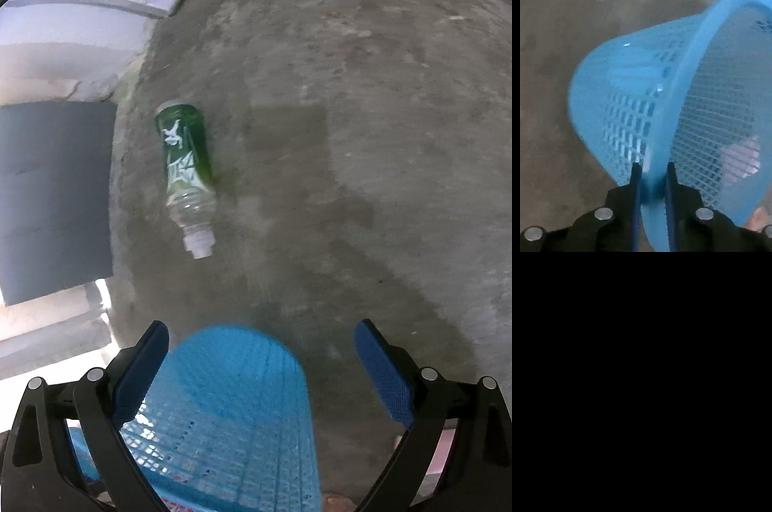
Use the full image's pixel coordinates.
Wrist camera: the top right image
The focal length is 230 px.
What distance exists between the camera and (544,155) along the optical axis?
1.147 ft

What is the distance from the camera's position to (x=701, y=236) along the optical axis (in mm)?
68

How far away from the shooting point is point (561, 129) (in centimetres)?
35.1

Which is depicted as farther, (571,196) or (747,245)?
(571,196)

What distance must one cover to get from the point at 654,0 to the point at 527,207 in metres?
0.44

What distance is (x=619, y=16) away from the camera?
0.35 m

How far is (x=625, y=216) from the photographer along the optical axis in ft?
0.26

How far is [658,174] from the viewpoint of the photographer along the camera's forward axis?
10.4cm

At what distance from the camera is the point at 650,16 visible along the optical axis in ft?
1.18

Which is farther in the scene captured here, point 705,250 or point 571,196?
point 571,196

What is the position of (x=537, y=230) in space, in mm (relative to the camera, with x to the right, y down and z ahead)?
(-37, 36, 65)

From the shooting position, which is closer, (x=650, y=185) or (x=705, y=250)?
(x=705, y=250)

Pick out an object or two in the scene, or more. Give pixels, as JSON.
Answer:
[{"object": "tilted blue plastic mesh basket", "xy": [685, 89]}]

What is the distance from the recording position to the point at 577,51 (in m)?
0.34

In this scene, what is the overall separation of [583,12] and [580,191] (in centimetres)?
30.4

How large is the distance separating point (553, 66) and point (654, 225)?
30.3 cm

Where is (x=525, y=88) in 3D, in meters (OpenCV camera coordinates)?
(-0.195, -0.058, 0.325)

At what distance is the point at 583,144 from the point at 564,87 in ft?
0.32
